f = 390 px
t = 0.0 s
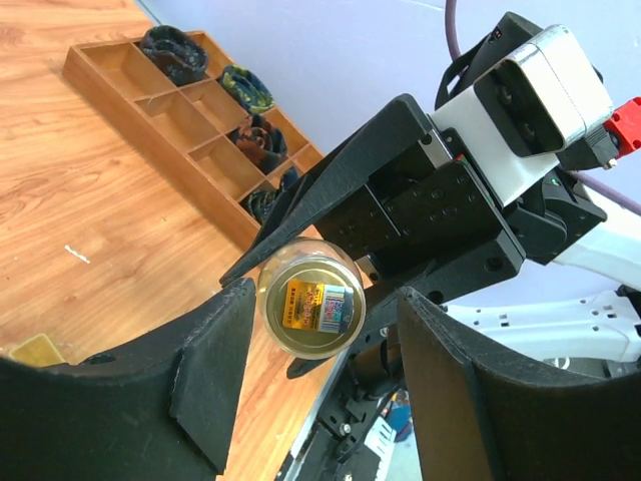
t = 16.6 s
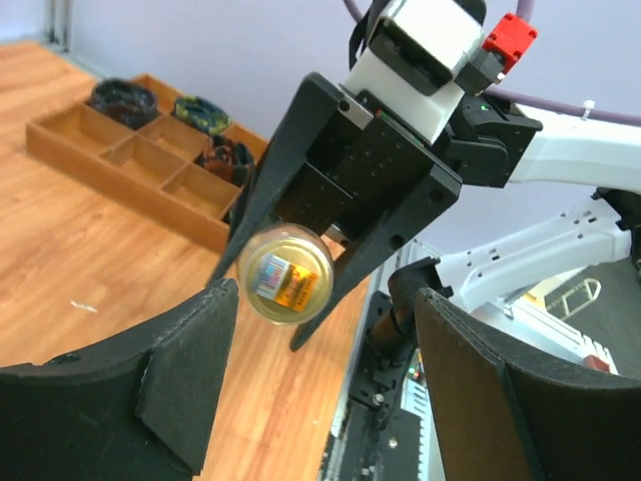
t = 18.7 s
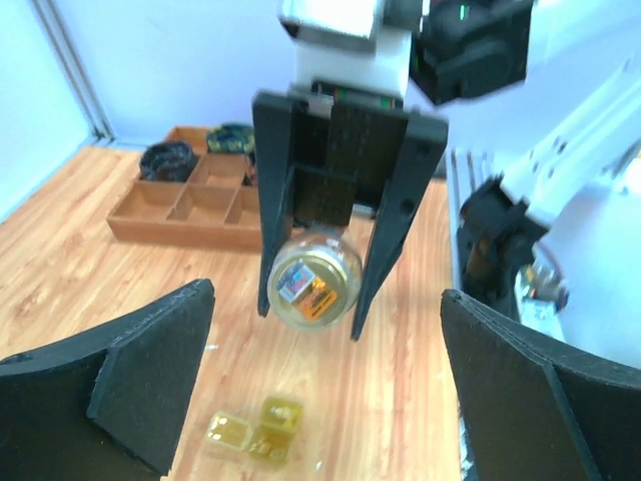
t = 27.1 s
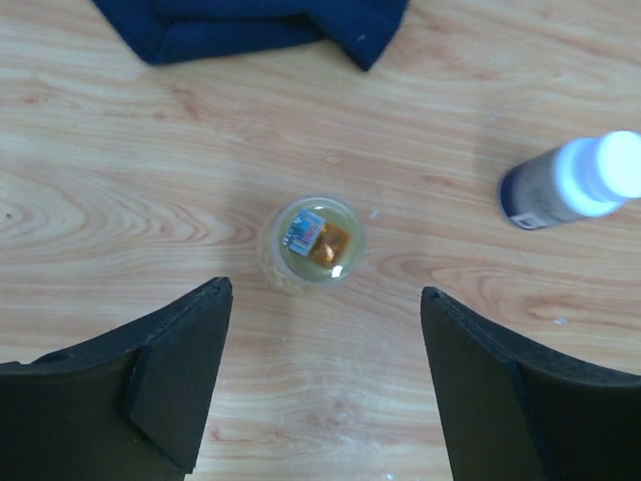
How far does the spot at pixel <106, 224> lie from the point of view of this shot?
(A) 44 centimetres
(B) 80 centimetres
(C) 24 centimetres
(C) 24 centimetres
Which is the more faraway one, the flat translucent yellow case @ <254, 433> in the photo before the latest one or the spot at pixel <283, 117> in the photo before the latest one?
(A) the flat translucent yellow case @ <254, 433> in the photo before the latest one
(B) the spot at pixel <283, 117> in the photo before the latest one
(A) the flat translucent yellow case @ <254, 433> in the photo before the latest one
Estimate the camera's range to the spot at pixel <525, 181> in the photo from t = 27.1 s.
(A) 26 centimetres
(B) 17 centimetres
(A) 26 centimetres
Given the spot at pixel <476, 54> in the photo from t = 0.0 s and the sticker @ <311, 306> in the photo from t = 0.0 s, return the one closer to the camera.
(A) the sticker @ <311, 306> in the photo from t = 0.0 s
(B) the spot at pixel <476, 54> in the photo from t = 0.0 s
(A) the sticker @ <311, 306> in the photo from t = 0.0 s
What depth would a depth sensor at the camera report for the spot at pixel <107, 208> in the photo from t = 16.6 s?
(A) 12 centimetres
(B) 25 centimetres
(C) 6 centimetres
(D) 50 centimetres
(D) 50 centimetres
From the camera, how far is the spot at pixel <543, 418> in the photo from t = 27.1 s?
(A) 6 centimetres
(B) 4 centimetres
(A) 6 centimetres
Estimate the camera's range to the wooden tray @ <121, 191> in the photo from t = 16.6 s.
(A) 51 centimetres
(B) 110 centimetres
(A) 51 centimetres
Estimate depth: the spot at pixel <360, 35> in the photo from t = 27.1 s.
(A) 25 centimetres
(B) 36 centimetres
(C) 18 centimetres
(A) 25 centimetres
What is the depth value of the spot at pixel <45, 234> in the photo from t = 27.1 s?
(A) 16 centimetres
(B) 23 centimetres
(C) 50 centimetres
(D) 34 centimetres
(B) 23 centimetres
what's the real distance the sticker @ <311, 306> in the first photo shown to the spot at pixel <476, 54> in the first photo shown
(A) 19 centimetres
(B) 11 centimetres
(A) 19 centimetres
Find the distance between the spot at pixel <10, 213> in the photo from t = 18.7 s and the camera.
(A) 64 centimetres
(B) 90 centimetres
(A) 64 centimetres
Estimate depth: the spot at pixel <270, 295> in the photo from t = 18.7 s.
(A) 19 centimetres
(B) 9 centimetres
(A) 19 centimetres
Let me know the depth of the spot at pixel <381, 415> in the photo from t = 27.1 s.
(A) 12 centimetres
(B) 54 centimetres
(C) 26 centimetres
(C) 26 centimetres
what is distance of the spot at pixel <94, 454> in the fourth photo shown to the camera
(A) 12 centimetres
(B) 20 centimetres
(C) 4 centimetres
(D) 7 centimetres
(D) 7 centimetres
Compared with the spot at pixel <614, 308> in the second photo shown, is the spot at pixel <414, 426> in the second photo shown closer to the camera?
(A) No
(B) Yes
(B) Yes
